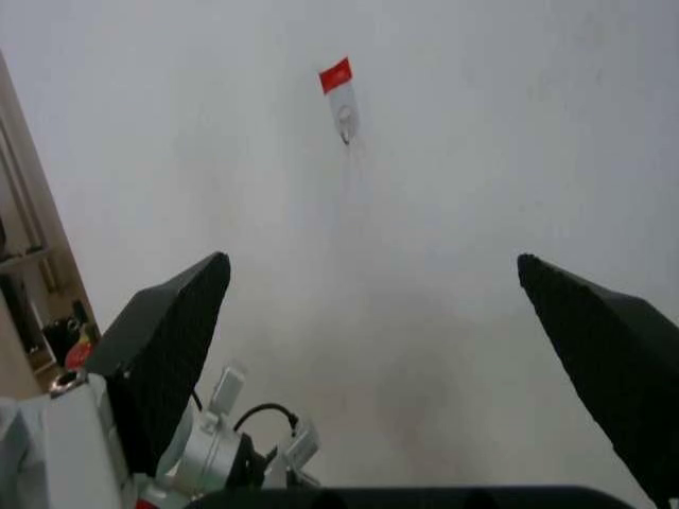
Question: Which sits further from the lens, the spot at pixel column 379, row 383 or the red tape strip at pixel column 335, row 73?
Answer: The spot at pixel column 379, row 383

Question: depth of the spot at pixel column 240, row 306 relative to the hook at pixel column 346, row 115, how much more
Answer: About 17.4 centimetres

Question: Say the depth of the spot at pixel column 325, row 279.
Answer: About 61.7 centimetres

Question: At what distance from the camera does the spot at pixel column 242, row 304 appear?
Answer: About 70.3 centimetres

Question: In three-dimensional space, how far apart are the hook at pixel column 346, row 115 and the red tape strip at pixel column 335, row 73?
Answer: About 5.0 centimetres

